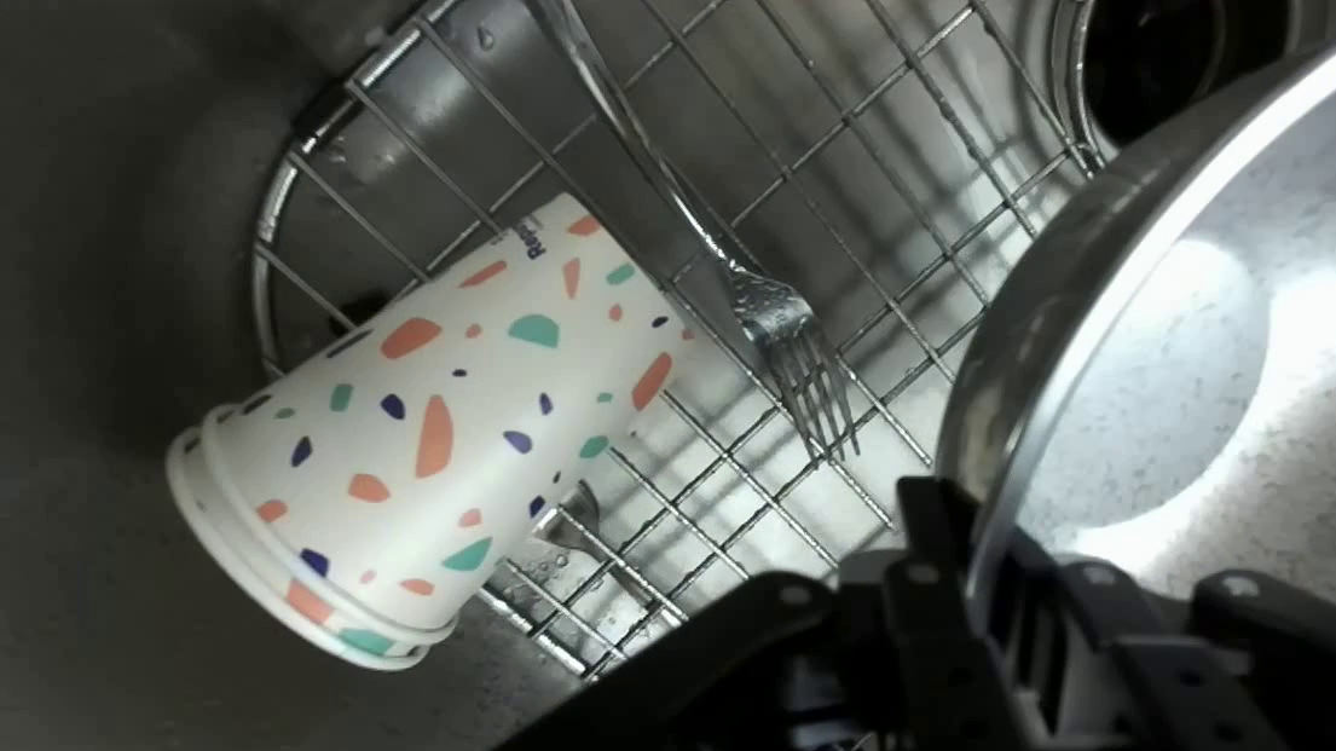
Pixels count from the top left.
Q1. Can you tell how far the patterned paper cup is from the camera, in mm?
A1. About 217 millimeters from the camera.

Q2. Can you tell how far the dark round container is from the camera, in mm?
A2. About 280 millimeters from the camera.

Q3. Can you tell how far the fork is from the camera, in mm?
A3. About 302 millimeters from the camera.

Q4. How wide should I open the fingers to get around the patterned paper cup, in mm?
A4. roughly 69 millimeters

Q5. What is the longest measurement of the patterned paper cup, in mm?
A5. Estimated 120 millimeters.

